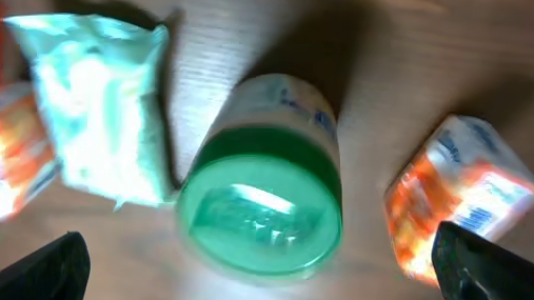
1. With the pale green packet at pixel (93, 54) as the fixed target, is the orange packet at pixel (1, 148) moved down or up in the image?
Up
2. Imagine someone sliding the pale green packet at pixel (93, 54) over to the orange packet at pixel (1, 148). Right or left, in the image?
Left
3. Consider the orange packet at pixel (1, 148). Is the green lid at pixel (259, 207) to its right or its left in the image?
Right
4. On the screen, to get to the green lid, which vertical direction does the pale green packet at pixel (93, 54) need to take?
Down
